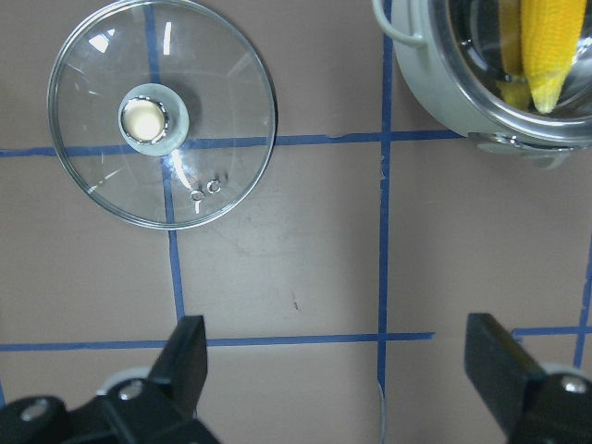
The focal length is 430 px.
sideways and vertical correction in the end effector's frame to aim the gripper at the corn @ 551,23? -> right 0.188 m, up 0.157 m
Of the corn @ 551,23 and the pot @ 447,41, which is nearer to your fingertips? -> the pot
